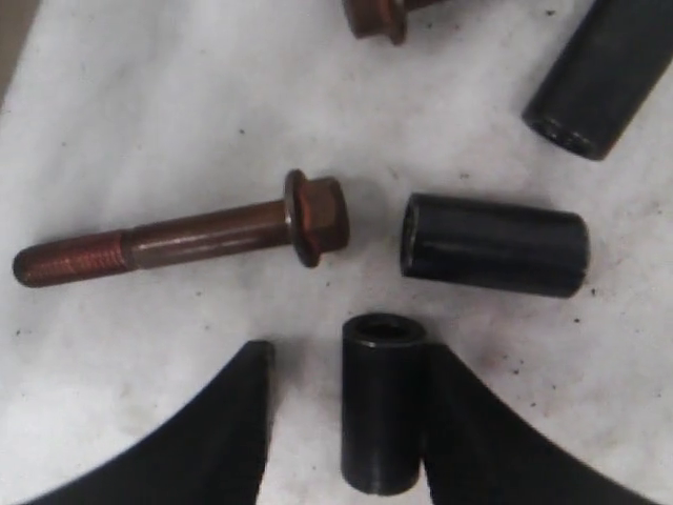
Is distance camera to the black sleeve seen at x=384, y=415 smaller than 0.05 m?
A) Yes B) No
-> B
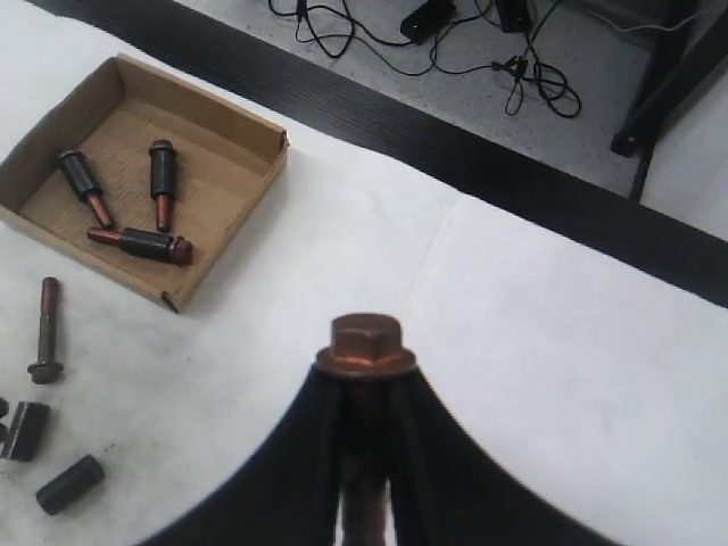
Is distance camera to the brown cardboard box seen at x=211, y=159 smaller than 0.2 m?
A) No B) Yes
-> A
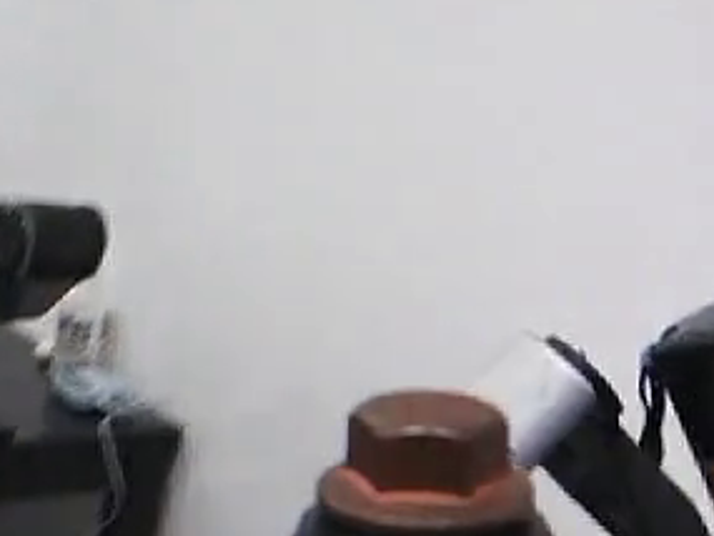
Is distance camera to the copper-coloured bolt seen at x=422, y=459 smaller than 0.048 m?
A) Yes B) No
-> B
